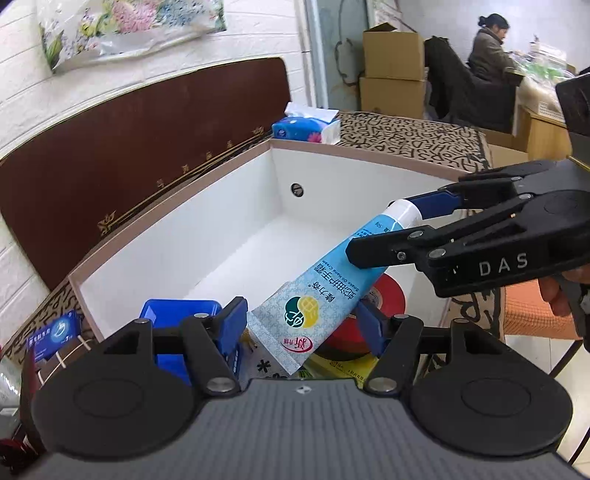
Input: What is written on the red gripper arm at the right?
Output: The arm is black, not red; it reads "DAS".
Input: camera to the surface at [280, 311] distance pls
In meters, please.
Output: The camera is 0.134 m from the surface at [280, 311].
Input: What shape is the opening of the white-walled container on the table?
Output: Roughly rectangular
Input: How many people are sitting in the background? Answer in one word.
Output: One
Input: Estimate how far from the lens the blue hand cream tube located at [332, 284] is. In meters, please.
Output: Maybe 0.137 m.
Input: What's the camera depth reading for the surface at [271, 246] in meters?
Output: It's 0.338 m away.
